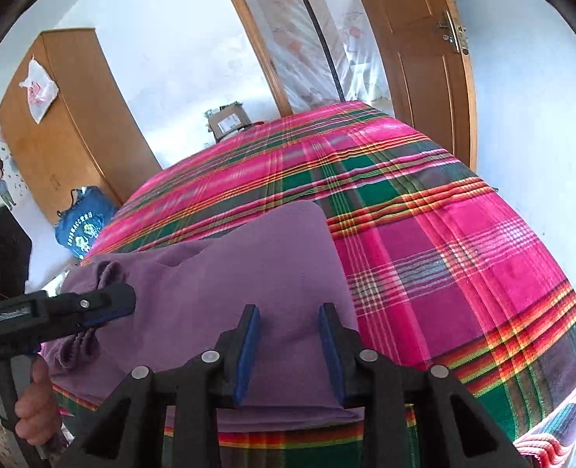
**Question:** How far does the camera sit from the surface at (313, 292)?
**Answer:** 13 cm

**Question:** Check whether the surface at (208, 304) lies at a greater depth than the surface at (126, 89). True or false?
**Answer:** False

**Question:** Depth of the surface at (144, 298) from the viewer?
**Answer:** 17 cm

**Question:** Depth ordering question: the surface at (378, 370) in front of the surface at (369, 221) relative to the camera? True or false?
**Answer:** True

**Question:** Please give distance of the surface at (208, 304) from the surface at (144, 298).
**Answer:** 8 cm

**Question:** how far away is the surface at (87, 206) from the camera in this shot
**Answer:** 73 cm

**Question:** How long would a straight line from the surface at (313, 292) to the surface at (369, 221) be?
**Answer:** 9 cm

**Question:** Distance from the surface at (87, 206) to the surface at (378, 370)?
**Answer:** 110 cm

